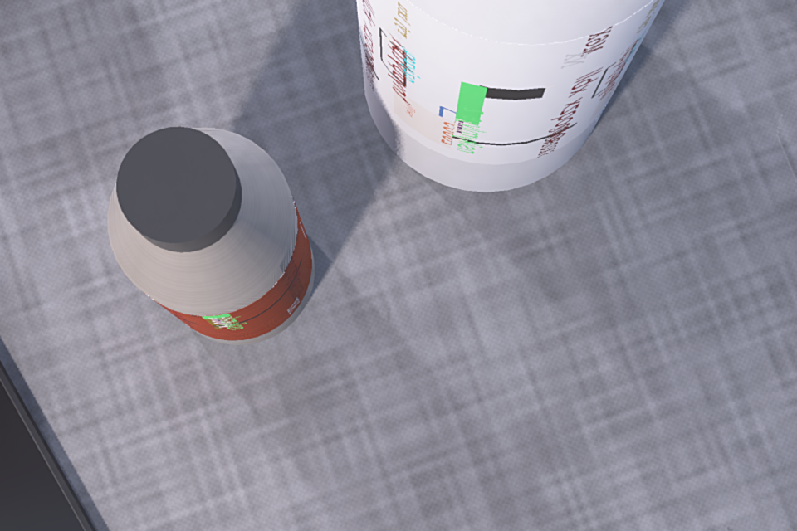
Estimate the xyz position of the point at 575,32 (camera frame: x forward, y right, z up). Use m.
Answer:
(0.297, 0.041, 0.054)

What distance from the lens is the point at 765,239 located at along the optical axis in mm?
451

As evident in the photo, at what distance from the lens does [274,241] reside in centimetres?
35.1

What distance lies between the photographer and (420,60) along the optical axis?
33.8cm

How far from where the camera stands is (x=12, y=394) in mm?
434

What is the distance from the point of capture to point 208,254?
33.5 cm

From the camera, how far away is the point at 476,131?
37.8cm

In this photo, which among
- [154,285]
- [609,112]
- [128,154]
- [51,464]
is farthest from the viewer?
[609,112]

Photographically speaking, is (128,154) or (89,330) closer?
(128,154)

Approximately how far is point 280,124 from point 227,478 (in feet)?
0.417

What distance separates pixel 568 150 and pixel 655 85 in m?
0.052

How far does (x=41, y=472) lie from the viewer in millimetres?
429

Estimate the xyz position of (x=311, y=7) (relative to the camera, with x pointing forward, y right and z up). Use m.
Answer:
(0.465, -0.032, 0.095)

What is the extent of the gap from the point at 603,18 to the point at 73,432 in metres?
0.245

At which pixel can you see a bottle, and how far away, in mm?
(212, 233), 319 mm

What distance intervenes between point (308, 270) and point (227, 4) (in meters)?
0.112

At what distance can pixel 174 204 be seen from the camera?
1.042 feet

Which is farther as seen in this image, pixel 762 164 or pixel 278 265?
pixel 762 164
